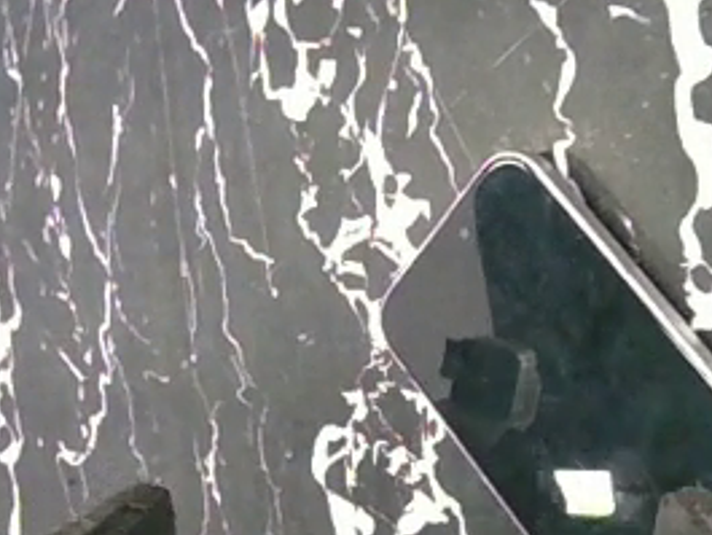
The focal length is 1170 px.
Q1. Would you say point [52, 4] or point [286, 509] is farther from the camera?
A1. Point [52, 4]

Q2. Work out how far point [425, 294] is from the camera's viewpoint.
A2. 311 mm

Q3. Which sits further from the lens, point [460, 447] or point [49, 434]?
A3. Point [49, 434]

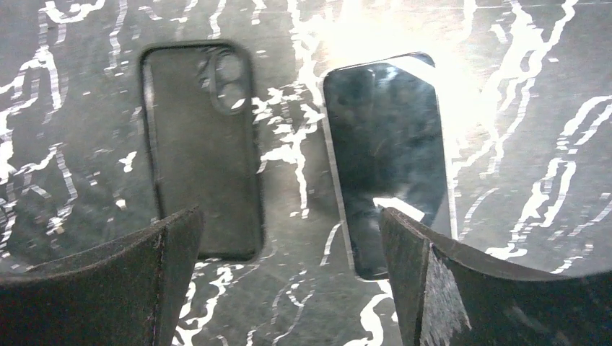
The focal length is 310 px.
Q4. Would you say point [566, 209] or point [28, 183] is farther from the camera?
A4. Point [28, 183]

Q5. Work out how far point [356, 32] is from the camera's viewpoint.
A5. 188 mm

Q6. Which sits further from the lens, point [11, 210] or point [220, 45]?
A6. Point [11, 210]

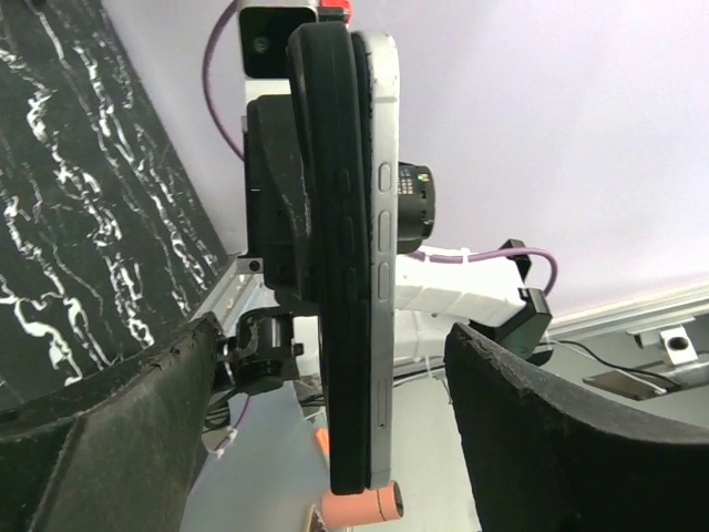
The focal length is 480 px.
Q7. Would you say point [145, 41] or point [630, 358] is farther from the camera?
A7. Point [630, 358]

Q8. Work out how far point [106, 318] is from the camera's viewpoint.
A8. 467 mm

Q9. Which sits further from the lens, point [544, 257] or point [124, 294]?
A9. Point [544, 257]

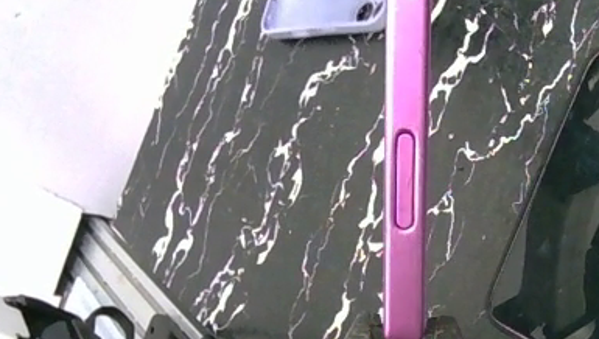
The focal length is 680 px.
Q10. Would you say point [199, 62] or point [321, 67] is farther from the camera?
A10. Point [199, 62]

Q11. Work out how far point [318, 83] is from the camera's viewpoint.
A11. 520 mm

